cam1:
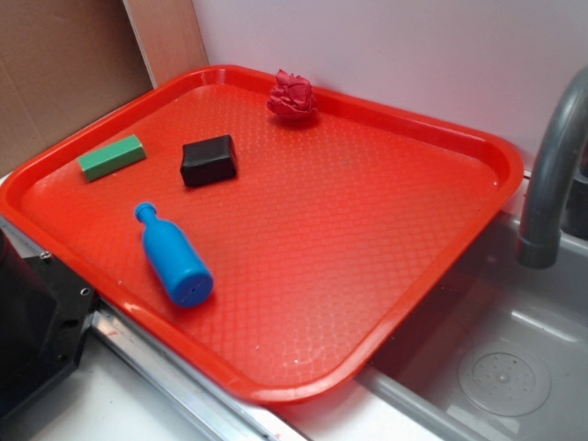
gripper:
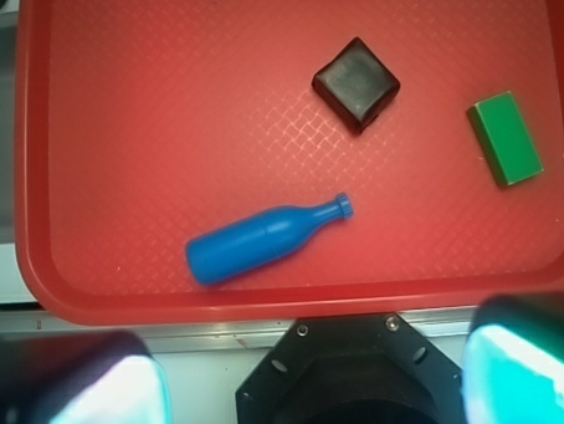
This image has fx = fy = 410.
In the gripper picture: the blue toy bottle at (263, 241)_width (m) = 0.034
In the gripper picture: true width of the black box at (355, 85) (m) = 0.048
